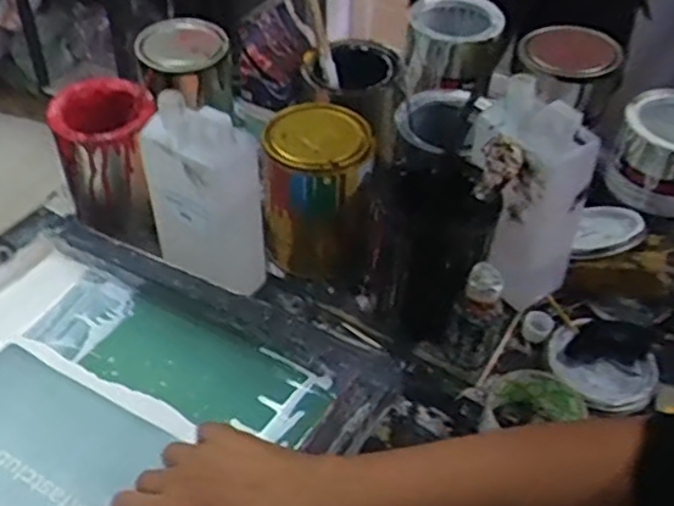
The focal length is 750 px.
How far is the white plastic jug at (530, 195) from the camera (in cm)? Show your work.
Endpoints: (559, 100), (504, 302)
Actual size ≈ 19.7 cm
Size in the image = √((559 - 504)² + (302 - 100)²) = 209 px
Depth = focal length × actual size / size in the image = 750 × 19.7 / 209 = 70.7 cm
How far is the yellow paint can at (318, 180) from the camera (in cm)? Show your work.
Endpoints: (317, 102), (317, 280)
Actual size ≈ 18.6 cm
Size in the image = 280 - 102 = 178 px
Depth = focal length × actual size / size in the image = 750 × 18.6 / 178 = 78.4 cm
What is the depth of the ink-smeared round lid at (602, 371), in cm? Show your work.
Endpoints: (547, 366), (657, 366)
Actual size ≈ 10.8 cm
Size in the image = 657 - 547 = 110 px
Depth = focal length × actual size / size in the image = 750 × 10.8 / 110 = 73.6 cm
